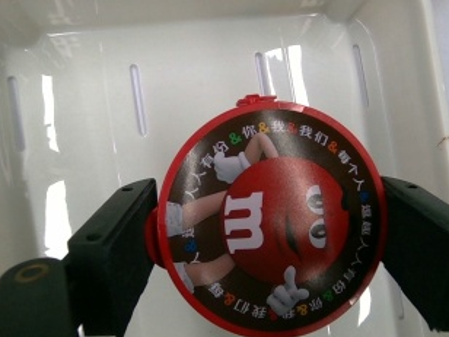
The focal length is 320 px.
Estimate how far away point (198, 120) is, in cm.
16.2
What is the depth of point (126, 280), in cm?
7.4
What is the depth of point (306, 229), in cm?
8.2
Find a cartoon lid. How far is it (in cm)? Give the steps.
Location: (273, 219)
Edge pixels: (189, 302), (354, 137)
Apparent size = √((354 − 189)² + (302 − 137)²) = 233 px
True size ≈ 6.0 cm
Distance = focal length × true size / apparent size = 320 × 6.0 / 233 = 8.2 cm
